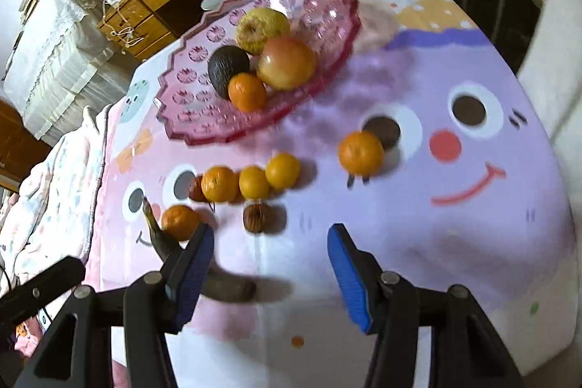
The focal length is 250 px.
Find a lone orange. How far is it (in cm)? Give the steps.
Pixel: (360, 153)
Endpoints: (356, 176), (364, 130)
Apparent size = √((364 − 356)² + (176 − 130)²) = 47 px
Real size ≈ 4.0 cm
Depth = focal length × real size / apparent size = 250 × 4.0 / 47 = 21.3 cm
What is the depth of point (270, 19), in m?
0.275
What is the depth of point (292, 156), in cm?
24.3
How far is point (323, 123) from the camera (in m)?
0.263
